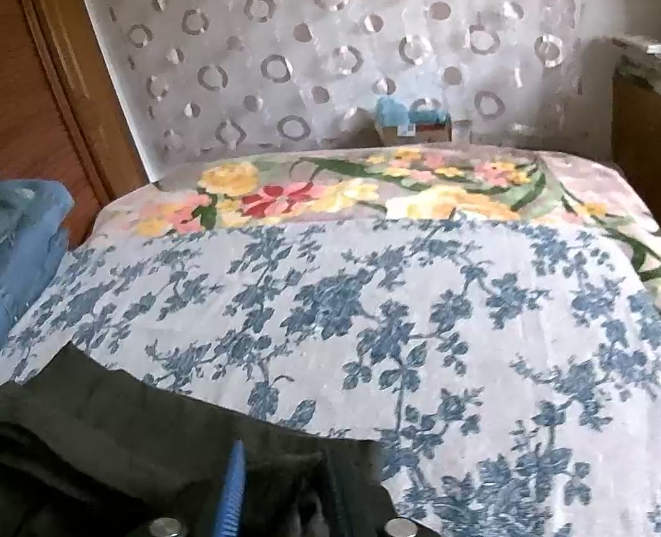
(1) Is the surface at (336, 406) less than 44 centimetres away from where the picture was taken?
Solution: yes
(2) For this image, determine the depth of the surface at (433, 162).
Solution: about 111.6 centimetres
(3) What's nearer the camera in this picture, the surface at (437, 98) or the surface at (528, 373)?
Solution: the surface at (528, 373)
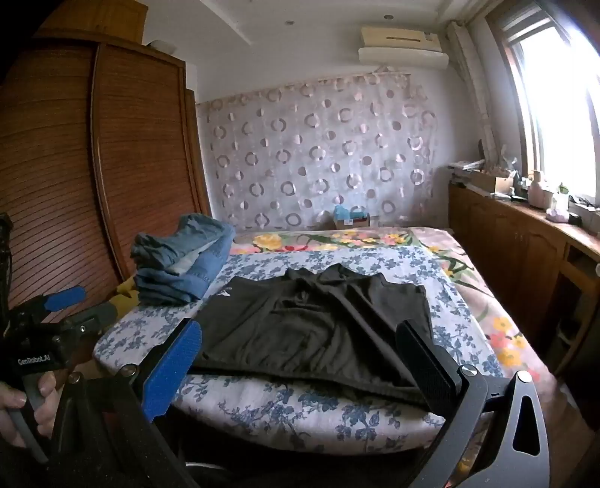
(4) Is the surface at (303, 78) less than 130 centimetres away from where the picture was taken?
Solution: no
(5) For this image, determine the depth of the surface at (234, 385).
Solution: about 22.3 centimetres
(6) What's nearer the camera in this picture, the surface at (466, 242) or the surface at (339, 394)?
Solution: the surface at (339, 394)
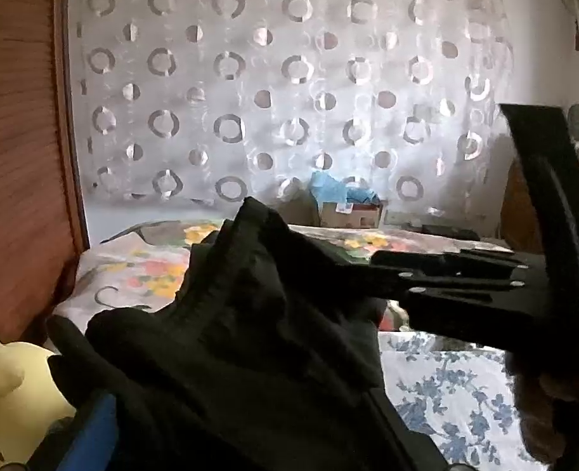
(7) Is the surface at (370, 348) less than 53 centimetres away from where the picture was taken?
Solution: yes
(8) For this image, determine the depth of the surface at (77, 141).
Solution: about 177.3 centimetres
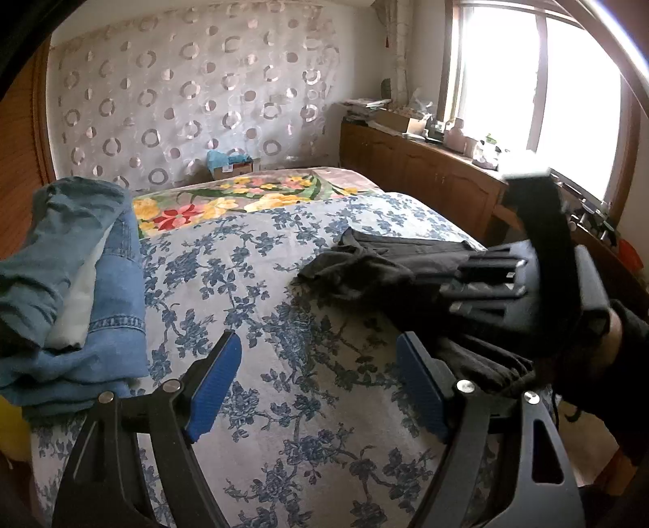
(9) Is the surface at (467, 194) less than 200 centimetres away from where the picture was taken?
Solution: yes
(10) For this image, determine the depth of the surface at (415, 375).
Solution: about 8.9 centimetres
